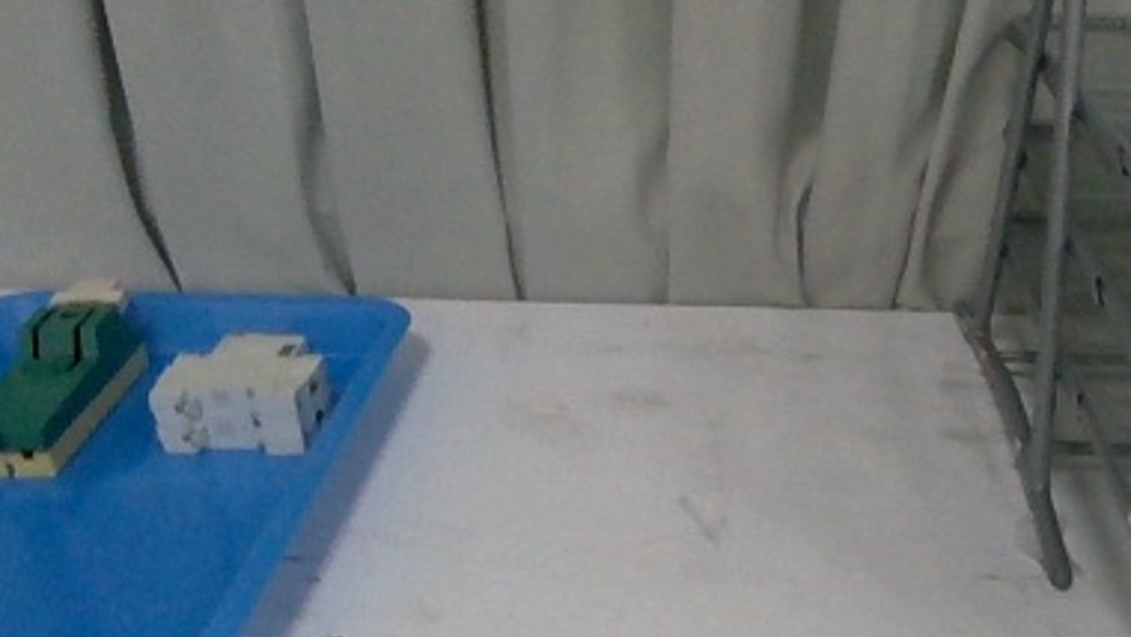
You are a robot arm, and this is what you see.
**Question:** Tell me the width of the white block seen at (239,397) in the real world. Report lengths in cm. Round it.
**Answer:** 9

**Question:** Distance between the blue tray seen at (31,540) and the green-and-cream block seen at (52,382) please
Report lengths in cm. Round it.
**Answer:** 10

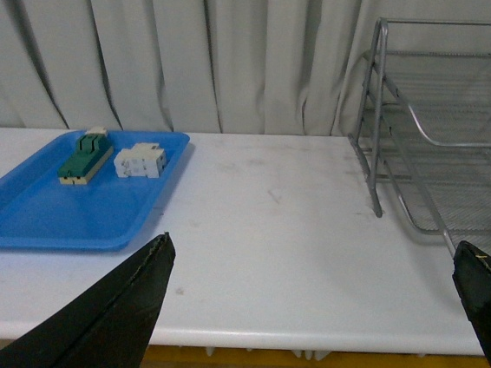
**Question:** Tell me the width of the green-and-cream block seen at (85,157) in the real world. Report lengths in cm. Round it.
**Answer:** 6

**Question:** Distance between the white block seen at (140,161) and the green-and-cream block seen at (85,157) please
Report lengths in cm. Round it.
**Answer:** 10

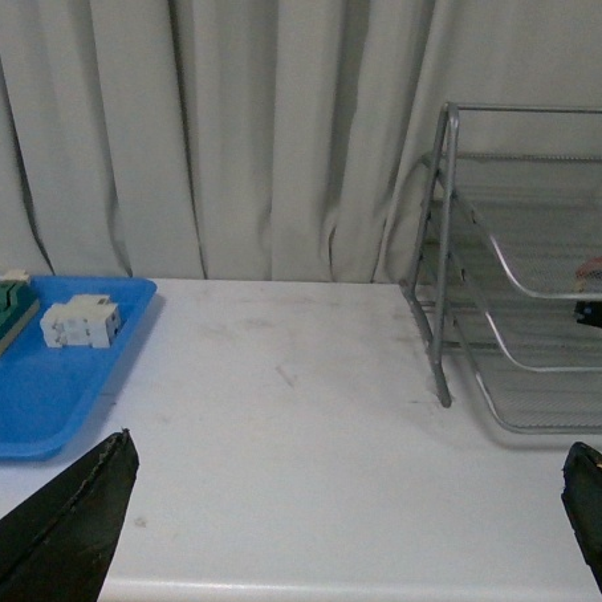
**Question:** Tell me the width of the white breaker block in the real world. Report lengths in cm. Round it.
**Answer:** 9

**Question:** Distance between the blue tray seen at (3,383) and the white breaker block seen at (82,322) please
Report lengths in cm. Round it.
**Answer:** 10

